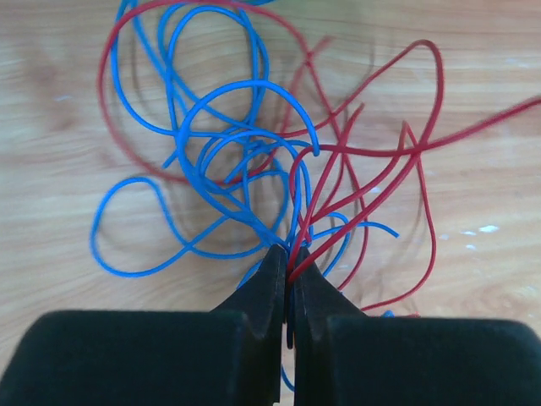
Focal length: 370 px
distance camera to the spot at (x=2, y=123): 6 inches.
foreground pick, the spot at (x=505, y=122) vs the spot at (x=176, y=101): The spot at (x=176, y=101).
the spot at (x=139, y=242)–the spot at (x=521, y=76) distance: 8 inches.
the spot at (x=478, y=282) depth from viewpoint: 8 inches.
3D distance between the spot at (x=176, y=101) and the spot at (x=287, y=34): 2 inches.
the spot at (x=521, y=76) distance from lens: 7 inches.
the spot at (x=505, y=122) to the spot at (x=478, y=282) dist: 3 inches.
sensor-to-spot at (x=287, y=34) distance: 6 inches.
